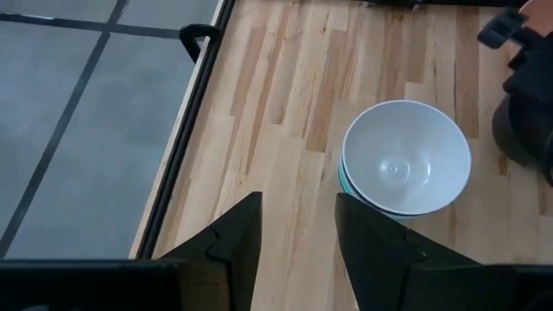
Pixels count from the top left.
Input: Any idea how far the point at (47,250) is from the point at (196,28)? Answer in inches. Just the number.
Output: 61
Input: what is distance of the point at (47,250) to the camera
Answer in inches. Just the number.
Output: 58
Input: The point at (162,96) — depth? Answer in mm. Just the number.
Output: 1696
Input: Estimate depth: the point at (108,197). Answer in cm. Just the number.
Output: 152
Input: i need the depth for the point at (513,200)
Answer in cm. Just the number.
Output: 46
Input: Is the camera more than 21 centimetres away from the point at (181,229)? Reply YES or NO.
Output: YES
